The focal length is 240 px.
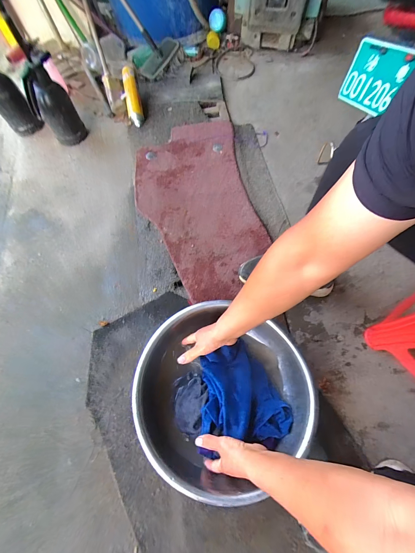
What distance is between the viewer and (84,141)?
1.04 metres

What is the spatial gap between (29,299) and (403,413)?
3.682 ft

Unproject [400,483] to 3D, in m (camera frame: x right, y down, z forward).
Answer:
(0.213, 0.229, 0.268)

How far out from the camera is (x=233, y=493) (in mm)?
490

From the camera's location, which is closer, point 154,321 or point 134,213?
point 154,321

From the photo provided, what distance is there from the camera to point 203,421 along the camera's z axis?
0.55m

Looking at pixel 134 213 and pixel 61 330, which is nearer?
pixel 61 330

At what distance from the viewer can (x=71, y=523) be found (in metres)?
0.56

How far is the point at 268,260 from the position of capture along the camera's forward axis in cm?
38.9

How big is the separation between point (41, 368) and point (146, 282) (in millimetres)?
388

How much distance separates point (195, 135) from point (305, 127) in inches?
19.41

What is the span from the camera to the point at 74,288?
2.581 feet

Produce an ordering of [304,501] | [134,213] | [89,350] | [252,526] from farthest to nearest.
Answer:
[134,213], [89,350], [252,526], [304,501]

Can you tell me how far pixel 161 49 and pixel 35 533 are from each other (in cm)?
178.1

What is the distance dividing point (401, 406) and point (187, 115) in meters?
1.31

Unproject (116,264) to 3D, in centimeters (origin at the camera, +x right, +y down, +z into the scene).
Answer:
(-30.6, -3.9, 81.6)

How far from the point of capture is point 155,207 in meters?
0.90

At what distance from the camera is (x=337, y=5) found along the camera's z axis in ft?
4.11

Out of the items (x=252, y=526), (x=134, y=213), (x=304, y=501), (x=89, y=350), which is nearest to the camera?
(x=304, y=501)

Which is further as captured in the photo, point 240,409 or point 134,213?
point 134,213

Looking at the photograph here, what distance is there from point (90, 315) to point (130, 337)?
5.93 inches

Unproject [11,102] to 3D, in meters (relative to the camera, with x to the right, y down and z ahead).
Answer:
(-0.781, -0.692, 0.965)

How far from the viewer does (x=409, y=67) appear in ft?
1.61
